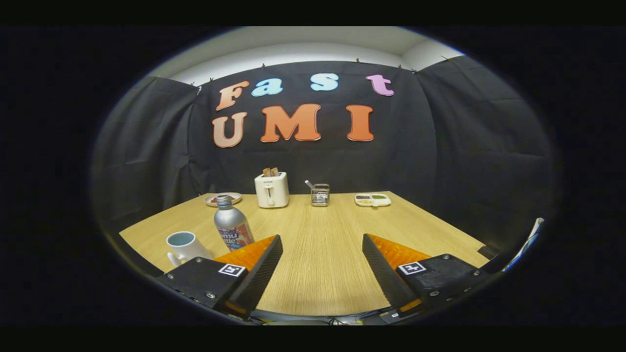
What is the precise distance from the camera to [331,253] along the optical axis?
1.100 feet

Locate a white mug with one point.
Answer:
(184,246)

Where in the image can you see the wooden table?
(323, 253)

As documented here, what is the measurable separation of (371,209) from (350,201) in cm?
13.5

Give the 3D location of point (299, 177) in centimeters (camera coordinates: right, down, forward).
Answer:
(-11.0, -0.8, 93.7)

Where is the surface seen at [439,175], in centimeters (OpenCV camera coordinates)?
(76.0, -2.2, 76.2)

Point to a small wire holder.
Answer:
(319, 195)

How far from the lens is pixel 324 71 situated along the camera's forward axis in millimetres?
797

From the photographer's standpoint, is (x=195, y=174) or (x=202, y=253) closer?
(x=202, y=253)

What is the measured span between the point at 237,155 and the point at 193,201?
0.487 m

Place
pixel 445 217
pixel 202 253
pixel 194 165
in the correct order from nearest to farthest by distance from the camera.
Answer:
pixel 202 253 < pixel 445 217 < pixel 194 165

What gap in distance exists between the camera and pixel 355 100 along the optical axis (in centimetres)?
81.7

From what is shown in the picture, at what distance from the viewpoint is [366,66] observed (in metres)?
0.753

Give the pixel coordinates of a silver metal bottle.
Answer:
(231, 223)

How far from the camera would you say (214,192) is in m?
1.036

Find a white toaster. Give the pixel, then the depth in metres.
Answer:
(271,189), 0.672 metres

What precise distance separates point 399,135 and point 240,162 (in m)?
1.027

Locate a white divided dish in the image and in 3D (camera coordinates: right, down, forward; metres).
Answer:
(372, 199), at (0.257, 0.109, 0.696)

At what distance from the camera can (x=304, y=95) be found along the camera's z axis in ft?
2.788

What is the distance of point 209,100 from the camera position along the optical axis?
36.19 inches

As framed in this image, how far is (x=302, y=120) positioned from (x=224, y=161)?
64.2 cm

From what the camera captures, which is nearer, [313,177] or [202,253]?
[202,253]

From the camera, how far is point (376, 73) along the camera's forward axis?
759mm
